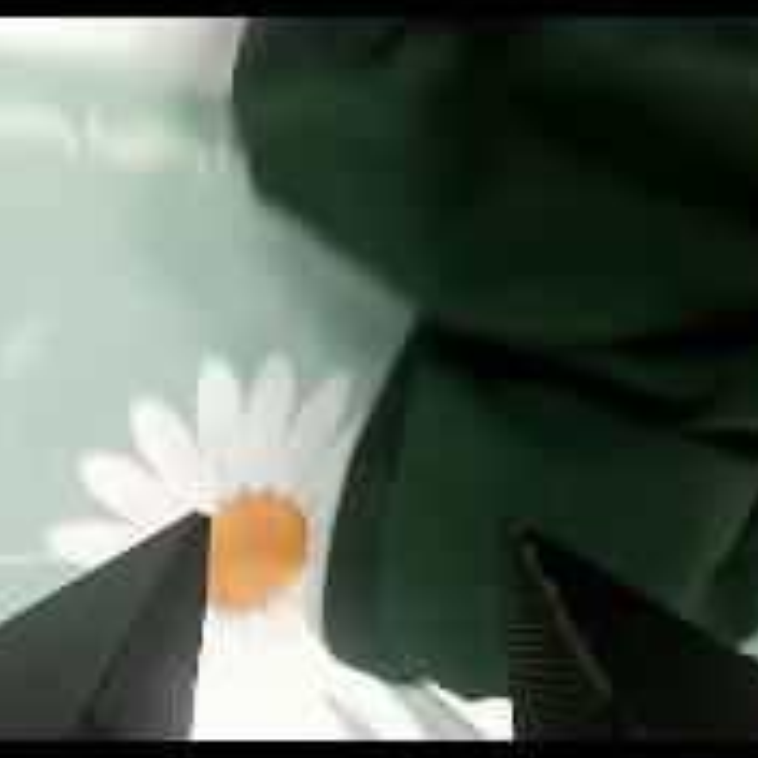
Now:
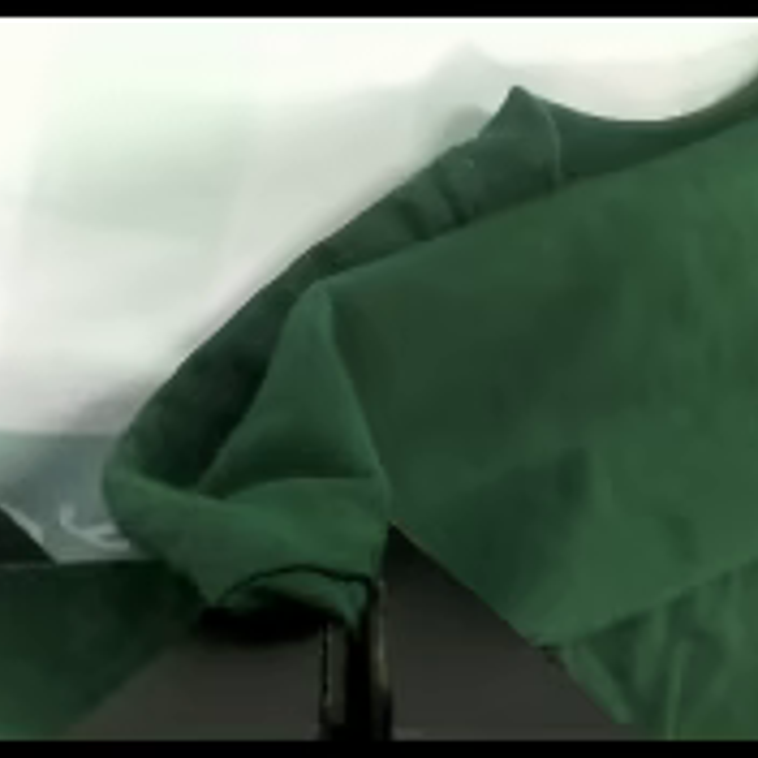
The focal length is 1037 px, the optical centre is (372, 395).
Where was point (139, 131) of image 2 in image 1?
out of view
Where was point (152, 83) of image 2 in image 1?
out of view
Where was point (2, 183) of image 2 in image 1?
out of view
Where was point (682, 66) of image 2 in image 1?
out of view
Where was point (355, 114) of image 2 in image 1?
out of view
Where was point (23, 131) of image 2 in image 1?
out of view
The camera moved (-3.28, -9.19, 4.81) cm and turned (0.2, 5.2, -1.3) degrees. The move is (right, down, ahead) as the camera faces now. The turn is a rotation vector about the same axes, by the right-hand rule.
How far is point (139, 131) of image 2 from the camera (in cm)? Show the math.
In image 1: out of view, so can't triangulate
Depth by eye ≈ 19.1 cm
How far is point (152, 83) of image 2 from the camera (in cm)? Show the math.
In image 1: out of view, so can't triangulate
Depth by eye ≈ 19.0 cm
